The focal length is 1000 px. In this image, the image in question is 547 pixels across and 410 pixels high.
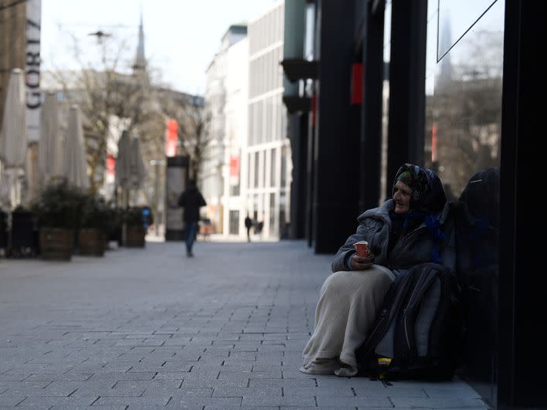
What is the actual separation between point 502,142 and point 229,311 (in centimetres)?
587

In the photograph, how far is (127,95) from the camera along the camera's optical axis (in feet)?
151

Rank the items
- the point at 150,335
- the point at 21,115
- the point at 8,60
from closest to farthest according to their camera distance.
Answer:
the point at 150,335, the point at 21,115, the point at 8,60

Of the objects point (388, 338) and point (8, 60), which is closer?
point (388, 338)

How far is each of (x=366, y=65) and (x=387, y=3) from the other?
2.96 m

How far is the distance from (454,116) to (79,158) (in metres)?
19.8

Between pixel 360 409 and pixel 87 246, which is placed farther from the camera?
pixel 87 246

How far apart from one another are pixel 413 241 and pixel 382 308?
51cm

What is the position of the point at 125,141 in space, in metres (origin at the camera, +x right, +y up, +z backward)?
(-5.09, 2.19, -34.03)

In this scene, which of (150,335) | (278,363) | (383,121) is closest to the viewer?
(278,363)

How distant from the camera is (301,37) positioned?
99.6 ft

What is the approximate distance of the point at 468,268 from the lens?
607 centimetres

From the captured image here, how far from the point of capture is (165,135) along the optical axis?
209ft

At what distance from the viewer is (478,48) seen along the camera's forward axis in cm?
602

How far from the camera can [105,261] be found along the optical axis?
21.8 meters

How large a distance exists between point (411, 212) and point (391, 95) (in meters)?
7.21

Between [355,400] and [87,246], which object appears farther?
[87,246]

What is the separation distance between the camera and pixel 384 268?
20.6 feet

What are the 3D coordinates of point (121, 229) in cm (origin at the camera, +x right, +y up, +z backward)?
(-501, -81, -3265)

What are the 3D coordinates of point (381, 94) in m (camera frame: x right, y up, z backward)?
(2.03, 2.08, -18.70)

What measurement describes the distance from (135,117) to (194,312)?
1476 inches

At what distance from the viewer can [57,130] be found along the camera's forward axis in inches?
946

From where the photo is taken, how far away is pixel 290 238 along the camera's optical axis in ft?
168
